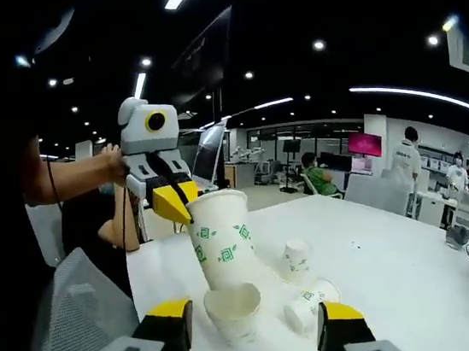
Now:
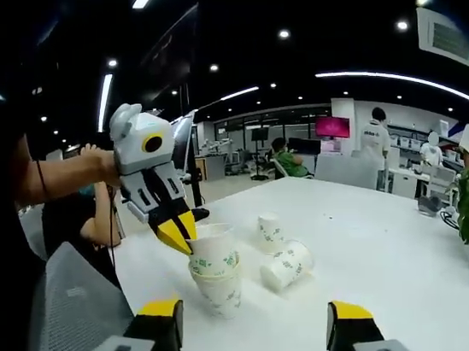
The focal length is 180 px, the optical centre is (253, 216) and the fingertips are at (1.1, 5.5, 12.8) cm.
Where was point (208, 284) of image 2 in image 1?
[224, 316]
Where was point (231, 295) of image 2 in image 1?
[247, 324]
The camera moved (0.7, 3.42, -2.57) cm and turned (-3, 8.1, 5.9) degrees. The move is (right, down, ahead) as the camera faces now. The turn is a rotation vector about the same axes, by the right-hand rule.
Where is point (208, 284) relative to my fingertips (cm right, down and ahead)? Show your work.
Same point in image 1: (224, 316)
Lens distortion: too large to triangulate
Estimated depth ≈ 21.2 cm
Right of the camera ≈ -5.7 cm
Down from the camera ≈ 8.7 cm
From the fingertips = (right, down, depth) - fingertips = (-5.7, 8.7, 21.2) - (1.1, 5.5, 12.8) = (-6.8, 3.2, 8.4) cm
Between the fingers? no
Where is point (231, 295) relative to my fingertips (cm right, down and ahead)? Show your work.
Same point in image 1: (247, 324)
Lens distortion: too large to triangulate
Estimated depth ≈ 22.8 cm
Right of the camera ≈ -3.1 cm
Down from the camera ≈ 10.8 cm
From the fingertips = (right, down, depth) - fingertips = (-3.1, 10.8, 22.8) - (1.1, 5.5, 12.8) = (-4.2, 5.3, 10.0) cm
Between the fingers? no
